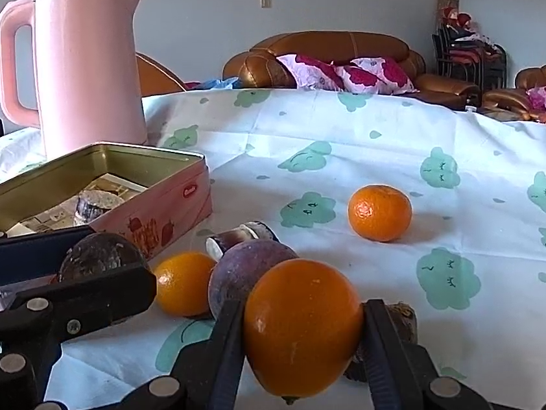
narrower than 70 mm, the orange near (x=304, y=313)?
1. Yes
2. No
1
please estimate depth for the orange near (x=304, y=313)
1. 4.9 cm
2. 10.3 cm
2
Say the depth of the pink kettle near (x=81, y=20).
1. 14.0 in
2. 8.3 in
1
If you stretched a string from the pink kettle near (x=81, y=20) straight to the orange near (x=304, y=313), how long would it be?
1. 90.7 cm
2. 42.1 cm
2
